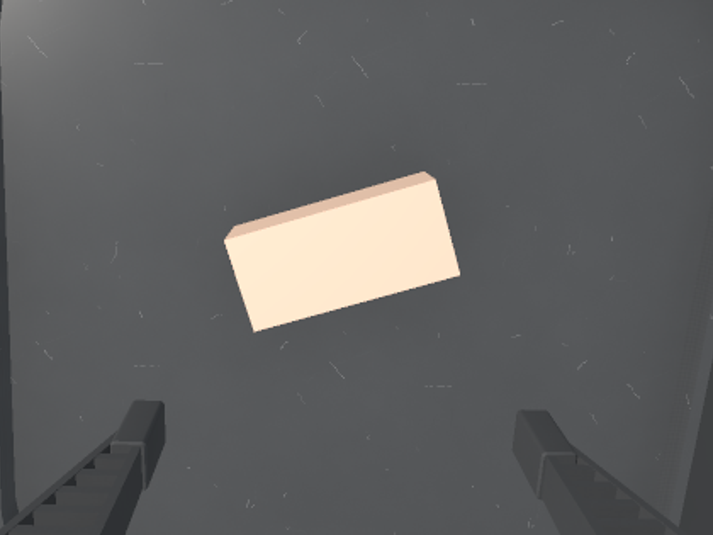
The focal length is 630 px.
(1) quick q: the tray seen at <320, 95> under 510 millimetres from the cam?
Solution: Yes.
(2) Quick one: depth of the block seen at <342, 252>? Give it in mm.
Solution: 199 millimetres.
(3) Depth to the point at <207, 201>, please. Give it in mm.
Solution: 216 millimetres.
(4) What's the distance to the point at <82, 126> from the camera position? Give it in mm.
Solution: 207 millimetres.
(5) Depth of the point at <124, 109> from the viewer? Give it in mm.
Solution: 206 millimetres.
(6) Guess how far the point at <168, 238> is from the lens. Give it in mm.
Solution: 219 millimetres.
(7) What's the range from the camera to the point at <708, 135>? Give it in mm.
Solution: 219 millimetres.
